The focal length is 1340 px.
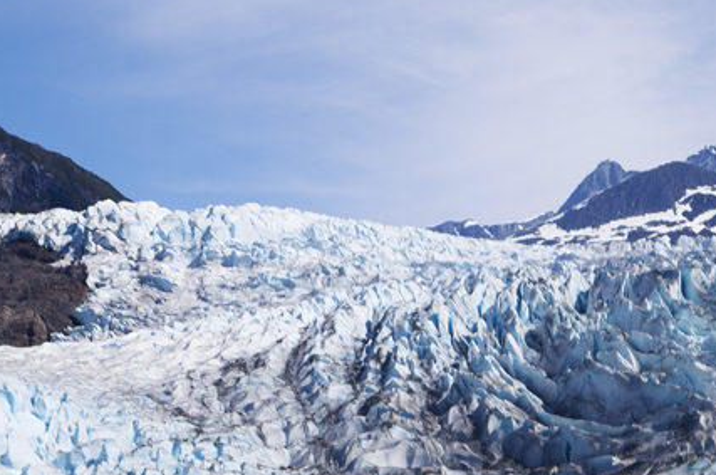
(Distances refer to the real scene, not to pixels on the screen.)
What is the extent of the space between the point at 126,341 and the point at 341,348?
13996 millimetres

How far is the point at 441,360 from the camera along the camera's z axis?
66.1 m

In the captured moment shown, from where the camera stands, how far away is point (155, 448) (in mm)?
58864

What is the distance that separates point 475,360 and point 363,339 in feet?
23.1

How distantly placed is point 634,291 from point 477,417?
9.95 metres

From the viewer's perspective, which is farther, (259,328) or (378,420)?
(259,328)

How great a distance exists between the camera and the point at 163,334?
75754mm

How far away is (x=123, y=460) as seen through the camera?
190 feet

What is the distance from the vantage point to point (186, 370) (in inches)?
2751

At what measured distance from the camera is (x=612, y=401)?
2451 inches

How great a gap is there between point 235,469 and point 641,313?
67.3ft

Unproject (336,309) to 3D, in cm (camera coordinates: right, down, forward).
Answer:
(-122, 391, 7267)

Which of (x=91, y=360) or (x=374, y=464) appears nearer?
(x=374, y=464)

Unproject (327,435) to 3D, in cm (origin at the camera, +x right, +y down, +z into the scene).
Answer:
(-147, 939, 6369)

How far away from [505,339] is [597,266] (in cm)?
950

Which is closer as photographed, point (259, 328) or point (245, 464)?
point (245, 464)

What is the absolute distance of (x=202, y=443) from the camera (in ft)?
197

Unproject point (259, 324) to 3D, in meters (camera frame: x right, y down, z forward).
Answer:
(-5.59, 4.92, 75.15)

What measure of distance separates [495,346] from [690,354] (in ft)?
30.2

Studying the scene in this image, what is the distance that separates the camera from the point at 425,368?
217 feet

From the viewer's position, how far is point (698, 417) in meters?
59.2
